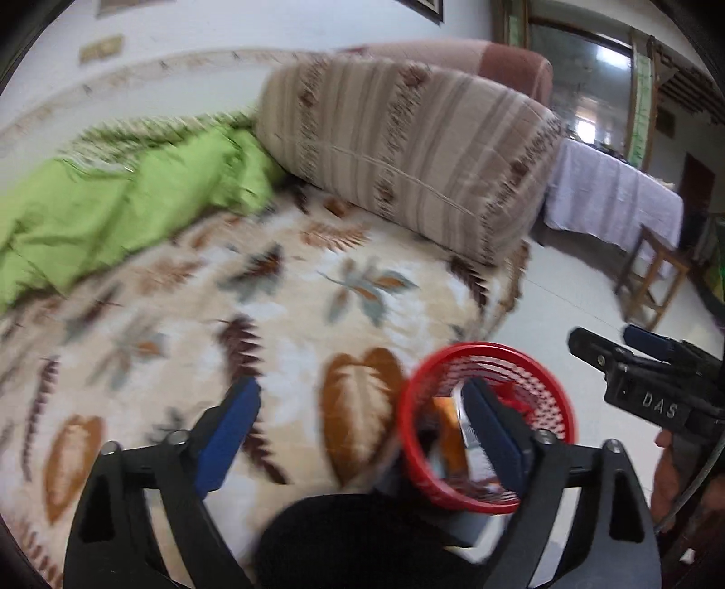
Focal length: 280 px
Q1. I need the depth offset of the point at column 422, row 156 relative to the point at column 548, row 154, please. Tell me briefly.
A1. Close to 12.5 cm.

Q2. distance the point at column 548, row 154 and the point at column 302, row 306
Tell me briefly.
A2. Approximately 44.6 cm.

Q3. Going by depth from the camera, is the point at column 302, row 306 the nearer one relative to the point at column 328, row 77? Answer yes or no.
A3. Yes

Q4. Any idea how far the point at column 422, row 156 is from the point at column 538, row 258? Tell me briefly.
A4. Close to 135.8 cm.

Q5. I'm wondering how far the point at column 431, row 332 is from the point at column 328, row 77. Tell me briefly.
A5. About 58.4 cm apart.

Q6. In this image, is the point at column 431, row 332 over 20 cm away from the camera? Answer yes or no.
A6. Yes

